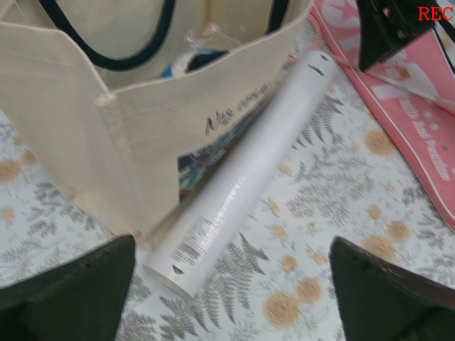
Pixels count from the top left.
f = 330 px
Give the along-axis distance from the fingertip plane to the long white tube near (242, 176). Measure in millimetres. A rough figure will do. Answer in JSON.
{"estimate_mm": 193}
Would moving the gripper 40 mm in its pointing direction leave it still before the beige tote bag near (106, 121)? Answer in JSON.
{"estimate": true}
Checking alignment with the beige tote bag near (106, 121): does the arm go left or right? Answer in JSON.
{"estimate": "left"}
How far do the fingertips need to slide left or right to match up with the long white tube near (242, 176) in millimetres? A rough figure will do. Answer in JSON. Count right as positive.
{"right_mm": 10}
